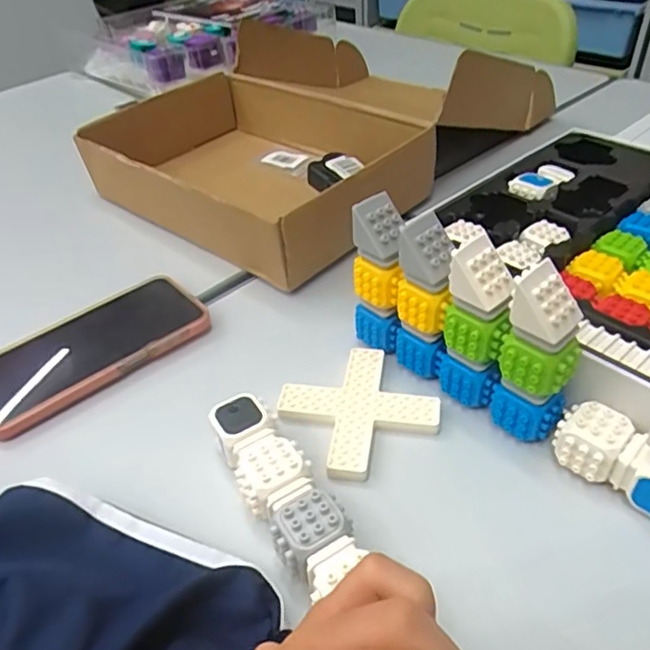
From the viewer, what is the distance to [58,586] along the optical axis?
9.94 inches

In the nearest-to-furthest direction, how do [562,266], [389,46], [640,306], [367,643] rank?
1. [367,643]
2. [640,306]
3. [562,266]
4. [389,46]

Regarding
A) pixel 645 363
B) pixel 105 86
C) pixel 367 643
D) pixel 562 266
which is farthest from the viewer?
pixel 105 86

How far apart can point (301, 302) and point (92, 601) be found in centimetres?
28.0

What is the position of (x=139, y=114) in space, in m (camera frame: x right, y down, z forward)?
(-0.210, -0.238, 0.655)

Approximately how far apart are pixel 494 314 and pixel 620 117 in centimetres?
58.1

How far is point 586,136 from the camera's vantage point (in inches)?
21.69

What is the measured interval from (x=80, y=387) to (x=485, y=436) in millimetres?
267

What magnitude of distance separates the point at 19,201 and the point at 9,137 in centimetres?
17.9

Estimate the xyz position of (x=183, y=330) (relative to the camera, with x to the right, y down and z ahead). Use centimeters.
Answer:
(-10.5, 0.4, 43.0)

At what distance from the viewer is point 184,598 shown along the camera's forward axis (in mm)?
254

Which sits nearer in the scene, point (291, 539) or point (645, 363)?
point (291, 539)

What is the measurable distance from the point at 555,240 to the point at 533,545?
232 mm

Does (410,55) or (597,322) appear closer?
(597,322)

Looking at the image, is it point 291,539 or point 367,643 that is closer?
point 367,643

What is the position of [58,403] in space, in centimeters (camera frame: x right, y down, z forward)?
(-17.8, 5.2, 38.8)

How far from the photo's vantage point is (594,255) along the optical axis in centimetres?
42.0

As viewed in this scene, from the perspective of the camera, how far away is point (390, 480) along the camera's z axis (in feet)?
1.116

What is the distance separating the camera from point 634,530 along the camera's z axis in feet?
0.990

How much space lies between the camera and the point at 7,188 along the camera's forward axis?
108.7 centimetres

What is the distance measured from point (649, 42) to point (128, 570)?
1.822 m

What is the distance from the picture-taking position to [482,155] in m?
0.651

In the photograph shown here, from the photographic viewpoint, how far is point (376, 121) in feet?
1.928
